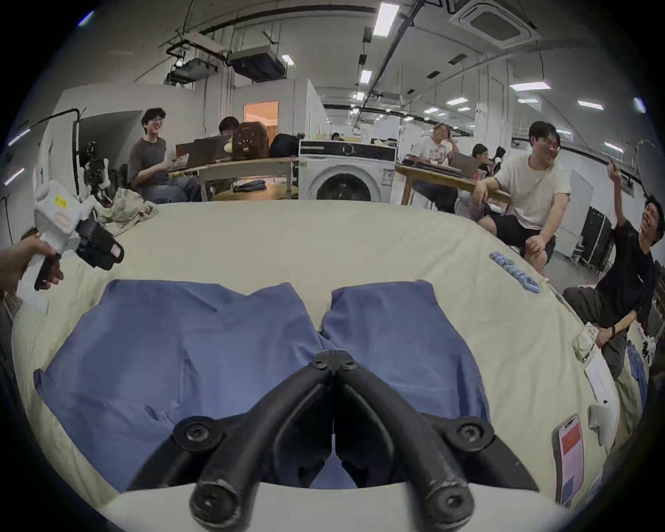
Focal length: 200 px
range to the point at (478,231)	65.4 cm.
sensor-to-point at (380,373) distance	19.1 cm.
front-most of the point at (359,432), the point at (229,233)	The point at (359,432).
